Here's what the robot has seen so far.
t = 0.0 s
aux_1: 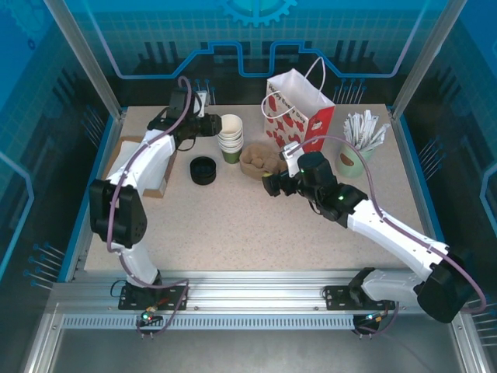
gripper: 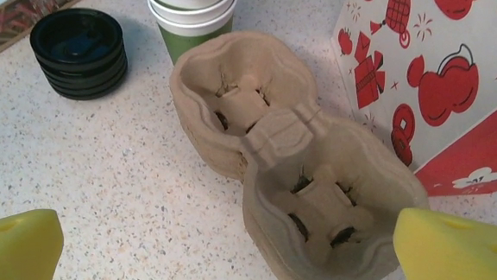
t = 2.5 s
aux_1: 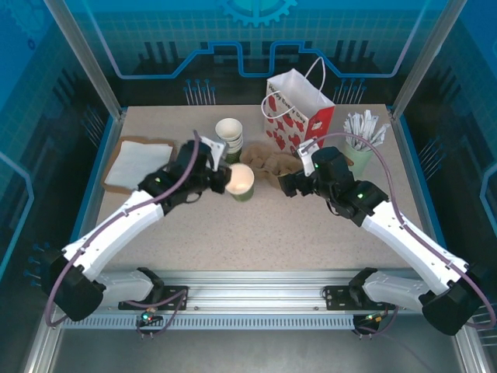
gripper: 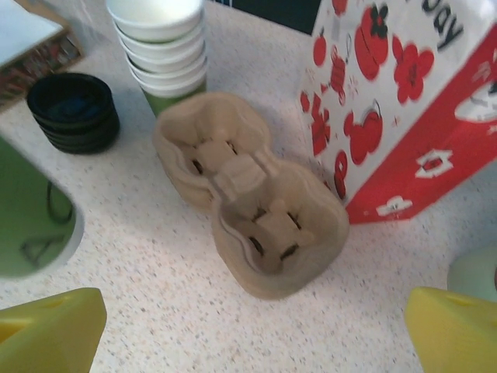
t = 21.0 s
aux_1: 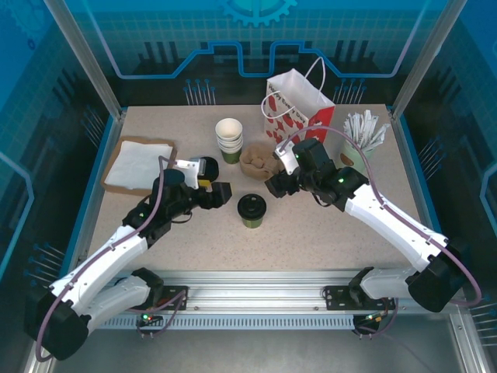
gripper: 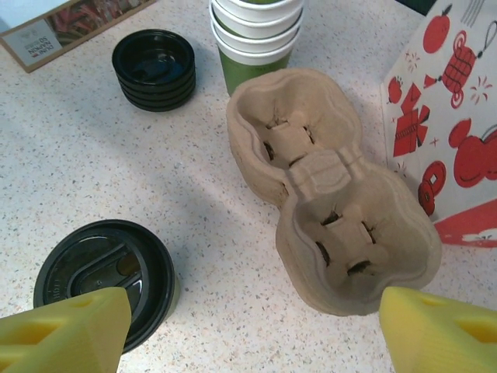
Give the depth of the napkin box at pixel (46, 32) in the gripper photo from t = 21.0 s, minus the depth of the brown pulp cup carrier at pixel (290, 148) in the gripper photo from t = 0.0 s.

13.2 cm

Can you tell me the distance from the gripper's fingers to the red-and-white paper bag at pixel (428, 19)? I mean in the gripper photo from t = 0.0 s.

23.1 cm

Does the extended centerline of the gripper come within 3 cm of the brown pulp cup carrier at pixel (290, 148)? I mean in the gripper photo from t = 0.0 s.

no

